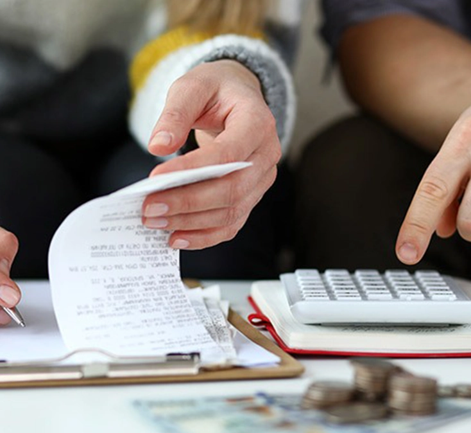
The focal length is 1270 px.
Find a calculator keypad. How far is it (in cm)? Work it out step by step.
Location: (373, 286)
Edge pixels: (297, 283), (451, 287)
Apparent span = √((451 - 297)² + (287 - 283)²) = 154 px
Real span ≈ 8.6 cm
Distance = focal length · real span / apparent span = 1270 · 8.6 / 154 = 70.9 cm
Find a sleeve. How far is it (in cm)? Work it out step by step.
Location: (196, 53)
Edge pixels: (131, 75), (291, 75)
Apparent span = 291 - 131 = 160 px
Real span ≈ 11.2 cm
Distance = focal length · real span / apparent span = 1270 · 11.2 / 160 = 88.9 cm
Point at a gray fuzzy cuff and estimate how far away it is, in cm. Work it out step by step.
Location: (264, 76)
Edge pixels: (228, 45), (287, 109)
Apparent span = √((287 - 228)² + (109 - 45)²) = 87 px
Real span ≈ 5.7 cm
Distance = focal length · real span / apparent span = 1270 · 5.7 / 87 = 83.2 cm
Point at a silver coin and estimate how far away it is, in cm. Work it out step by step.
Location: (355, 412)
Edge pixels: (325, 415), (387, 410)
Apparent span = √((387 - 325)² + (415 - 410)²) = 62 px
Real span ≈ 2.7 cm
Distance = focal length · real span / apparent span = 1270 · 2.7 / 62 = 55.3 cm
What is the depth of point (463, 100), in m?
0.918
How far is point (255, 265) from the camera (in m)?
0.913
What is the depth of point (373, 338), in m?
0.657
